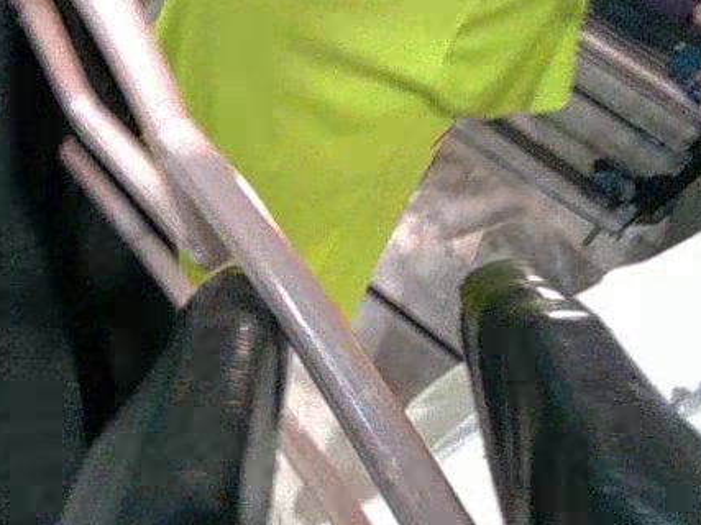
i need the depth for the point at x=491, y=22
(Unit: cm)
59.6cm.
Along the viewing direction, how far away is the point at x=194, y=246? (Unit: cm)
10.1cm.
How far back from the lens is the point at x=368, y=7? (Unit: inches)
21.6in.
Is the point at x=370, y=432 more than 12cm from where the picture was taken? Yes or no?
No.
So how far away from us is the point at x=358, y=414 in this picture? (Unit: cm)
7.3cm.
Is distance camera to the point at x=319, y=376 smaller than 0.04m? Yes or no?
No.
